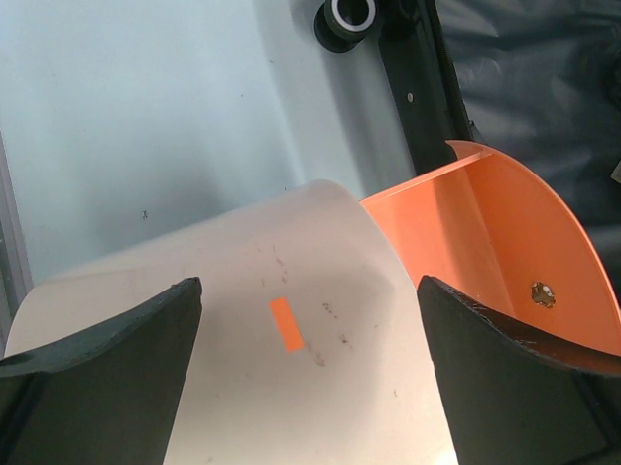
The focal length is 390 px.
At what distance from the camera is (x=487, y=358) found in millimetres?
88

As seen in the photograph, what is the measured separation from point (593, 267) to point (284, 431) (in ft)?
0.57

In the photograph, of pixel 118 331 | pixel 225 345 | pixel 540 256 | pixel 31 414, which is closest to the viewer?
pixel 31 414

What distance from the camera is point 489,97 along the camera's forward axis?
443 mm

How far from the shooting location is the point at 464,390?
0.10 m

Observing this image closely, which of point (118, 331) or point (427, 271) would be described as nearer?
point (118, 331)

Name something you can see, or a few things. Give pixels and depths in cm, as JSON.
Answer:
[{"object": "beige cylinder", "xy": [250, 329], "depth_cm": 15.4}]

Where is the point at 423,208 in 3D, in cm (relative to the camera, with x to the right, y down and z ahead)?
(7.2, -1.5, 24.9)

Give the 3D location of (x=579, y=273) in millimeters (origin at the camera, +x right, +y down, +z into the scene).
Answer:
(145, 22, 205)

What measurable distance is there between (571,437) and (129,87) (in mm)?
415

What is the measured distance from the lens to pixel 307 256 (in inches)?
6.70

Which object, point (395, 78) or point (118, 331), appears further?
point (395, 78)

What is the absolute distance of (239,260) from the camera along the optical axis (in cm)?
17.1

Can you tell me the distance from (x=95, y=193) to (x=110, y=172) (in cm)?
2.4

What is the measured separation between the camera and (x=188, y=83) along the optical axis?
15.16 inches

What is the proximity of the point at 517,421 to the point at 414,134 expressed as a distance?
0.37m

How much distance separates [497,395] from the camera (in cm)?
8.4

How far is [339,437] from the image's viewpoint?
0.483 feet
